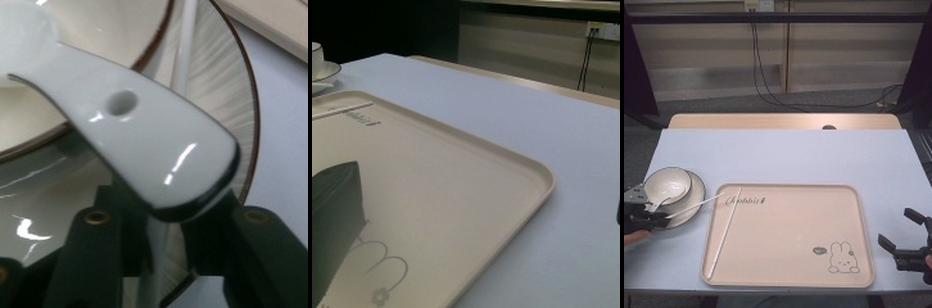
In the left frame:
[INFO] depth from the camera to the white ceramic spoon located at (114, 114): 5 cm
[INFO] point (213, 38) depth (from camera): 13 cm
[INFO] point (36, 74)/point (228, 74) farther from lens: Point (228, 74)
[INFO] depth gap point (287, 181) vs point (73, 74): 8 cm
